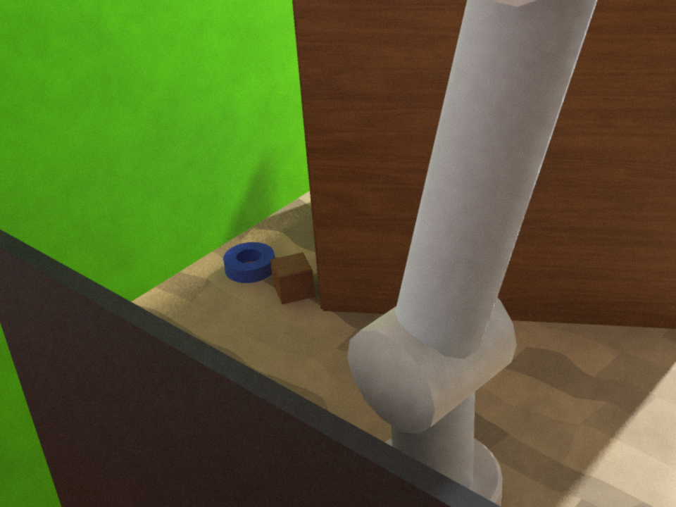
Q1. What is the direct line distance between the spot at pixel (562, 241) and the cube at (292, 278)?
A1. 316mm

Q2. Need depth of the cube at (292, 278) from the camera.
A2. 1114mm

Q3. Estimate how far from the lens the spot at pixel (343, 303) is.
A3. 1105mm

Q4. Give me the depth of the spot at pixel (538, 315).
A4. 1068mm

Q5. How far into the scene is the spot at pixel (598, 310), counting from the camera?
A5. 1051mm

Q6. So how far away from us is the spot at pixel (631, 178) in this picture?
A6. 954mm

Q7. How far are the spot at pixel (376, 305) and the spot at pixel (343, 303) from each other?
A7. 38mm

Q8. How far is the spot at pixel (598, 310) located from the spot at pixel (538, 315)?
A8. 66mm

